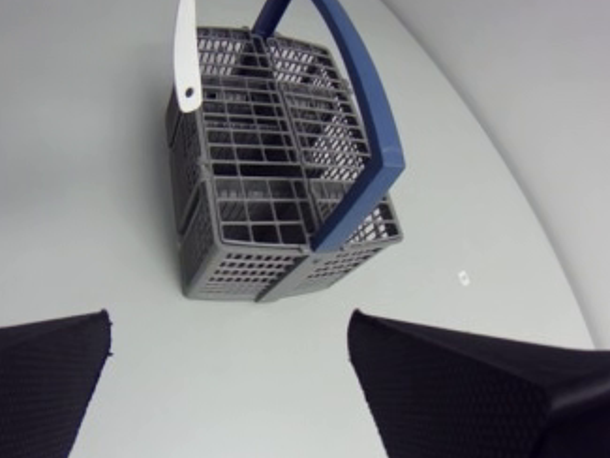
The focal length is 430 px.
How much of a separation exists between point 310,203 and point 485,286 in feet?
1.117

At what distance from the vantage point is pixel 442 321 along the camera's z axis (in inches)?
18.38

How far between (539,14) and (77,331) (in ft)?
2.462

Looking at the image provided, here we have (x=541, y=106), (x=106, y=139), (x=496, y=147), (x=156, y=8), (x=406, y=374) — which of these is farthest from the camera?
(x=496, y=147)

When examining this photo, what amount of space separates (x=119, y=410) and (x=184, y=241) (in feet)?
0.492

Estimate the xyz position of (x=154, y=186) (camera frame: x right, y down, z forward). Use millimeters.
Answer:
(-142, -40, 387)

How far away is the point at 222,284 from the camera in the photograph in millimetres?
329

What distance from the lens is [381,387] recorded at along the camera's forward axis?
0.093m

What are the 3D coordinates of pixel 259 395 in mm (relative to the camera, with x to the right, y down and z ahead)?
(-35, 141, 343)

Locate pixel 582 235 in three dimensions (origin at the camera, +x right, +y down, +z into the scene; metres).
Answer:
(0.472, 0.015, 0.610)

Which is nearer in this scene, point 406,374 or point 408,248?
point 406,374

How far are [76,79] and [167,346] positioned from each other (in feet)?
1.007

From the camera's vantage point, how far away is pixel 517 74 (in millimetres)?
637

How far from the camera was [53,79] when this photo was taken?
0.389 m

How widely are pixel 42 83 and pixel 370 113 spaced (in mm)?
367

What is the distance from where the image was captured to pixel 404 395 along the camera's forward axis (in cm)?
8.3

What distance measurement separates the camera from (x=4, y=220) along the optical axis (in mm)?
305

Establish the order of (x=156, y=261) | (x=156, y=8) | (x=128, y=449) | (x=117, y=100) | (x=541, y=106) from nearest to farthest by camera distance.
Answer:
(x=128, y=449), (x=156, y=261), (x=117, y=100), (x=156, y=8), (x=541, y=106)

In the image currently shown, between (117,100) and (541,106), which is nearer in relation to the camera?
(117,100)

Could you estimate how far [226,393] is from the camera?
0.330 m

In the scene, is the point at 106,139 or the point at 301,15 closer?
the point at 106,139

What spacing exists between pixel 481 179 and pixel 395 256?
10.28 inches

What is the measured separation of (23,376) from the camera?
0.060 m
